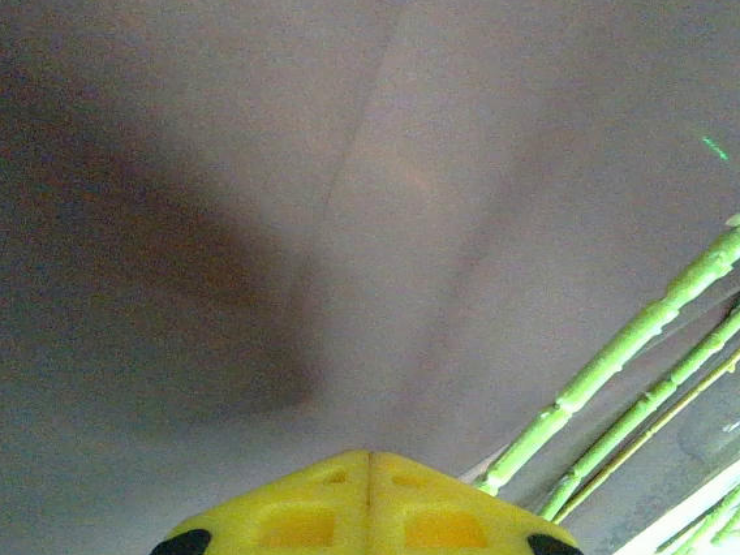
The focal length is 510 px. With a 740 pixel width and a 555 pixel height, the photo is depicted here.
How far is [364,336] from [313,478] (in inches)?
1.11

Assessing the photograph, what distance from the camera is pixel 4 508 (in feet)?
0.259

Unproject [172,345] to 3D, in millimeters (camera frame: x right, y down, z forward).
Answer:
(-30, 10, 76)

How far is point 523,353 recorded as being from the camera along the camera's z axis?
12.9cm

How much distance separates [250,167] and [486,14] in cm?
3.8

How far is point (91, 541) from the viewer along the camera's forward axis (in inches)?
3.65

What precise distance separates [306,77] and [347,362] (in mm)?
54

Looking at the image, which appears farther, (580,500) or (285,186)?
(580,500)

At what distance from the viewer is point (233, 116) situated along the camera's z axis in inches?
2.45

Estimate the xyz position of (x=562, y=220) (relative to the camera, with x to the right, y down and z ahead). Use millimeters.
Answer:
(39, -12, 106)

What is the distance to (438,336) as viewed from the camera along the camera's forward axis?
108mm

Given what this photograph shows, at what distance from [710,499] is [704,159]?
0.398 m

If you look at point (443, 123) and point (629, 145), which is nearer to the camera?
point (443, 123)

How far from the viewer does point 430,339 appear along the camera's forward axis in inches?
4.21

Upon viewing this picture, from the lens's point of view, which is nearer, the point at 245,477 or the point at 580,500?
the point at 245,477

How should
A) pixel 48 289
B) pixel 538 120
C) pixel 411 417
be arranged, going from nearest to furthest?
pixel 48 289 < pixel 538 120 < pixel 411 417

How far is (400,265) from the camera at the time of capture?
3.56 inches

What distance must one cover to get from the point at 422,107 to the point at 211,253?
36 mm

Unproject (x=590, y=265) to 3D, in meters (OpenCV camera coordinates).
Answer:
(0.052, -0.003, 0.121)

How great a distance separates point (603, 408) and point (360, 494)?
13.4cm

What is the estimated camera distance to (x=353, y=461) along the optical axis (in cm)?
8.4

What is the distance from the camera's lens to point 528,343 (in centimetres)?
12.7

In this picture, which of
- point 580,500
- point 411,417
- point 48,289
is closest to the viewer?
point 48,289
